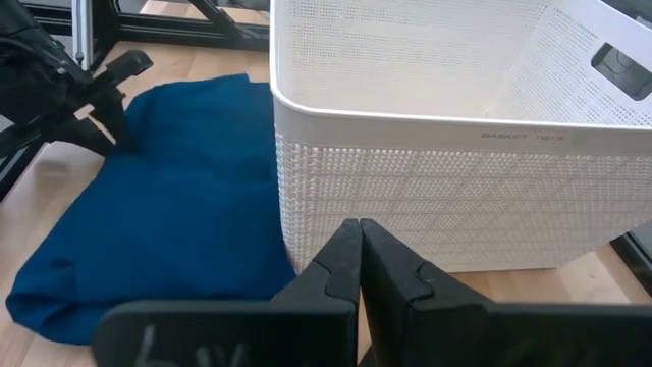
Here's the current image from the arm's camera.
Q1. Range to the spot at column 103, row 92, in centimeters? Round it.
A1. 36

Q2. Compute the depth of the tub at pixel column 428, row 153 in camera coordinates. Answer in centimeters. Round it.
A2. 19

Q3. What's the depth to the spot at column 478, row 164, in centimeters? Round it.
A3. 21

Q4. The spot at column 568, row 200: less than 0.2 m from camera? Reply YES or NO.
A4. NO

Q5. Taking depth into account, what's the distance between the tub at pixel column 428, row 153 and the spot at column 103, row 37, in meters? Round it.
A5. 0.63

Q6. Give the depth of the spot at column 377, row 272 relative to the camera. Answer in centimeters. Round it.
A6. 8

